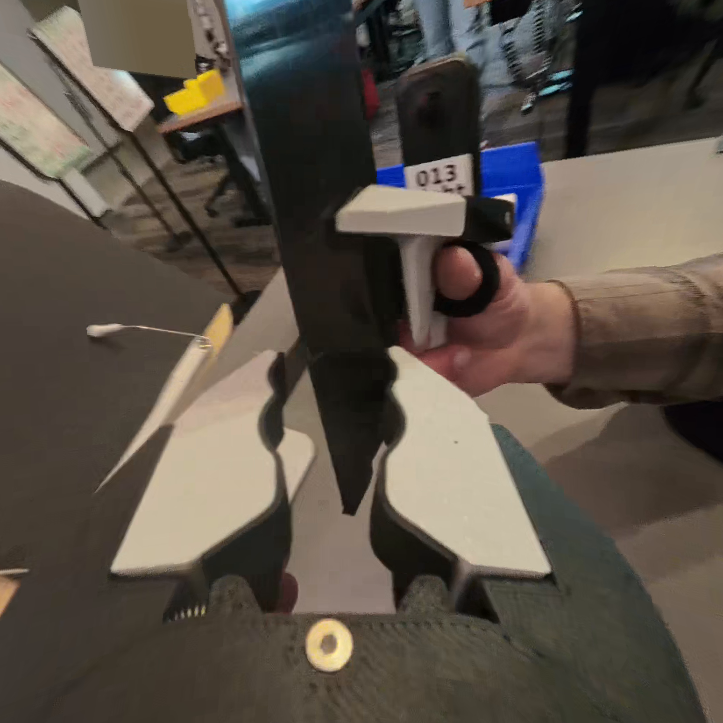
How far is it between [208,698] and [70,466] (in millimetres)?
297

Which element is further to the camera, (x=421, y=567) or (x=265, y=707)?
(x=421, y=567)

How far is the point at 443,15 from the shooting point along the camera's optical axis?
2341mm

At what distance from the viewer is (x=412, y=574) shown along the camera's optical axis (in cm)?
6.9

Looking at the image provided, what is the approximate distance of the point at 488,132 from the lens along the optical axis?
2.422m

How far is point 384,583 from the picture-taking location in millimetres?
326

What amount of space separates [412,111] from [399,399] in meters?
0.198

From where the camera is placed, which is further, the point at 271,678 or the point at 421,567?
the point at 421,567

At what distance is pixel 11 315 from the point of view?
0.951ft

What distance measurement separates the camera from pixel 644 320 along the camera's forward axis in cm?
25.9

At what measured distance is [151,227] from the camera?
11.172ft

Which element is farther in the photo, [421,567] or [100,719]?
[421,567]

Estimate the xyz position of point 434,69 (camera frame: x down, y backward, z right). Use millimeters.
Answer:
(-154, -214, 36)

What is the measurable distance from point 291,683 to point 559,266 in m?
0.557

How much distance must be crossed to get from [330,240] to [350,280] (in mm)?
14

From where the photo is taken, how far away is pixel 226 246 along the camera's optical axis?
2.627 m

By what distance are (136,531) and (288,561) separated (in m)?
0.346

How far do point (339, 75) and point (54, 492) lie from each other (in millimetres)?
307

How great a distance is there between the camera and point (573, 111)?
155.9cm

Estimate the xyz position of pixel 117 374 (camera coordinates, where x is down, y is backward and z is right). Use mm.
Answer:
(12, -302, -209)

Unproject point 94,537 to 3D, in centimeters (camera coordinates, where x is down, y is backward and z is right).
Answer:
(3.1, -6.0, -4.7)
